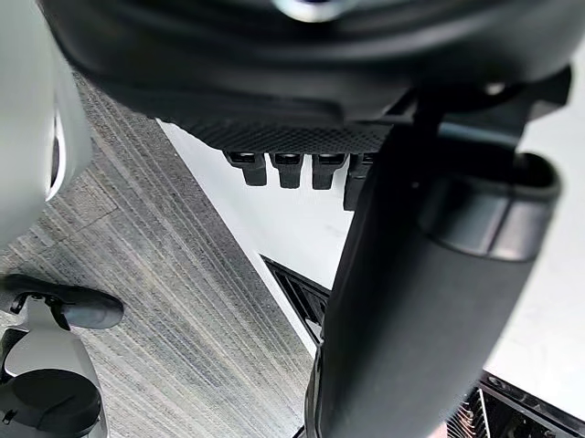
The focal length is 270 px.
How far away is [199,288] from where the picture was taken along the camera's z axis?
2.191 feet

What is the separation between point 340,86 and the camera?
0.044 metres

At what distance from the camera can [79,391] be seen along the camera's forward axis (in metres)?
0.288

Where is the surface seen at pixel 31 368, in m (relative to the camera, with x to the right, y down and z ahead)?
(-0.365, 0.179, 0.353)

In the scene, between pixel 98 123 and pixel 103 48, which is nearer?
pixel 103 48

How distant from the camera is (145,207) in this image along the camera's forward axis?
22.47 inches

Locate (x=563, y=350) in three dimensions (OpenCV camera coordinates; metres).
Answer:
(0.132, 0.061, 0.140)

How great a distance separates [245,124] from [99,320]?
0.645 meters

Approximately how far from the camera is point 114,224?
54.6 centimetres

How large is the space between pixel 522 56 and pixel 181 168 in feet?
2.105

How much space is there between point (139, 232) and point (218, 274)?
0.667ft

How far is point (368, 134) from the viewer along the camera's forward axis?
0.069m

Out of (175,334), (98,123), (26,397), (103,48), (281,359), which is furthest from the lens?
(281,359)

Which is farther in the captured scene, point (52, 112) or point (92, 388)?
point (92, 388)

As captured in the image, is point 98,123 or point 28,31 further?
point 98,123

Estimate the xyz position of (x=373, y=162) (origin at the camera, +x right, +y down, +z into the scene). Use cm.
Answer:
(1.2, -1.2, 4.8)

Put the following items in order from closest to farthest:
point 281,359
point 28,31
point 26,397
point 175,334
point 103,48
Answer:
point 103,48
point 28,31
point 26,397
point 175,334
point 281,359

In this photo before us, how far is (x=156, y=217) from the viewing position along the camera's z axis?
58.6 cm

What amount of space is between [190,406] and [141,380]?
15.6 centimetres

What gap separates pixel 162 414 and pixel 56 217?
517 mm

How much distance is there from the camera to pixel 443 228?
0.036 metres

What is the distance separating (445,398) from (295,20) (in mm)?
65

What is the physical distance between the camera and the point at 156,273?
606mm
